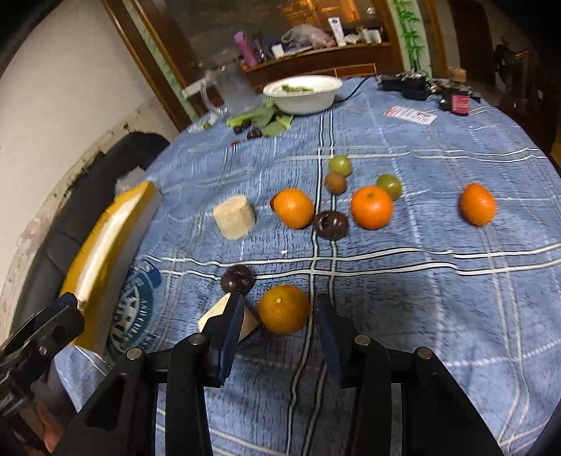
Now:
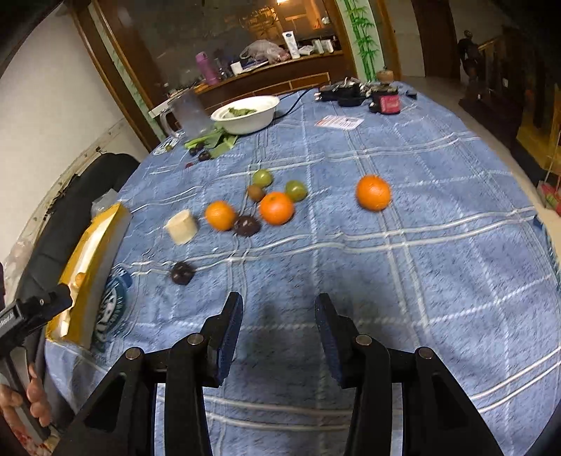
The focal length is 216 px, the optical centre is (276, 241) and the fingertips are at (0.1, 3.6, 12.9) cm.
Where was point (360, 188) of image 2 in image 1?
[468, 197]
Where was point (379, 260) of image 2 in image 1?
[486, 286]
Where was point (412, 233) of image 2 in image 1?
[511, 257]
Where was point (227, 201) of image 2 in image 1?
[296, 189]
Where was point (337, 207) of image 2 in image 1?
[438, 215]
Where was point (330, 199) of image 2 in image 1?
[431, 204]
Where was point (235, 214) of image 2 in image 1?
[315, 209]
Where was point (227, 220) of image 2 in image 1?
[305, 215]
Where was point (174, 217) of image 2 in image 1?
[224, 203]
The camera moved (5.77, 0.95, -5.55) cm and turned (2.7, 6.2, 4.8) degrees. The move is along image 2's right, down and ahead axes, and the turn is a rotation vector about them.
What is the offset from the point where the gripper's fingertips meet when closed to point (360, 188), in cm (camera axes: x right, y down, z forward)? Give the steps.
Same point in image 1: (468, 197)
Lens distortion: too large to triangulate
Depth ~ 19.2 cm
Right of the camera ~ 8.1 cm
Down from the camera ~ -5.1 cm
From the fingertips = (right, down, depth) - fingertips = (8.1, -5.1, 19.2) - (0.1, 3.6, 12.9) = (8.0, -8.7, 6.3) cm
Would the fingertips close on that exact spot? no
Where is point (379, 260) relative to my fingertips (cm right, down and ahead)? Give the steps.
Same point in image 1: (486, 286)
Lens distortion: too large to triangulate
Depth ~ 16.7 cm
Right of the camera ~ 8.7 cm
Down from the camera ~ 1.5 cm
From the fingertips = (right, down, depth) - fingertips = (8.7, 1.5, 16.7) - (0.1, 3.6, 12.9) = (8.6, -2.1, 3.8) cm
Would the fingertips close on that exact spot? no
